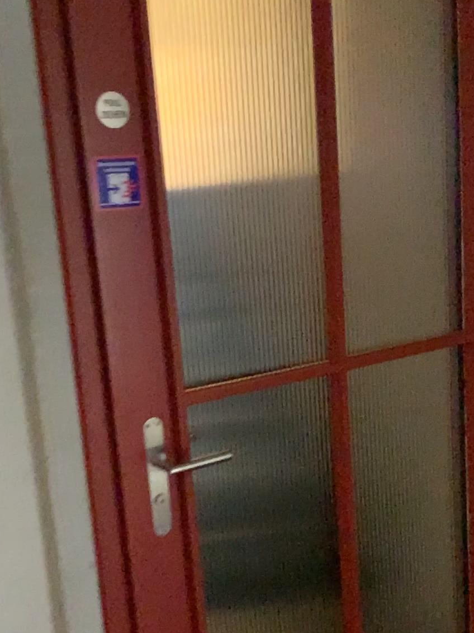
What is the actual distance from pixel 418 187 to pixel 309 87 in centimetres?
65

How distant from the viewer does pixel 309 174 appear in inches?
71.7

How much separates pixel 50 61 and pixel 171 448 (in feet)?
2.33

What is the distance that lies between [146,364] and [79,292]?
183 mm

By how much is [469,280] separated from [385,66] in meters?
0.61

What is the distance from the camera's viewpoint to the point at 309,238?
183cm

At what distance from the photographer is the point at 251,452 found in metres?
1.80

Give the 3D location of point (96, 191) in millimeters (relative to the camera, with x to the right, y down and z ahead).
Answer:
(-247, -216, 1560)

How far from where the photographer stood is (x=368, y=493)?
2528 millimetres

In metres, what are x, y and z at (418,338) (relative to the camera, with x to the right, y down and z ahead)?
(0.47, 0.06, 2.30)

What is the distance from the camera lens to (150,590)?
1.68 m

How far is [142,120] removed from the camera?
5.17ft

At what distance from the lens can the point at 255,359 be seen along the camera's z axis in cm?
177

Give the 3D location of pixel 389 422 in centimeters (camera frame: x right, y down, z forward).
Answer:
(42, 30, 247)

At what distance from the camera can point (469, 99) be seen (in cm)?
199

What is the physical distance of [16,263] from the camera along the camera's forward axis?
142 cm
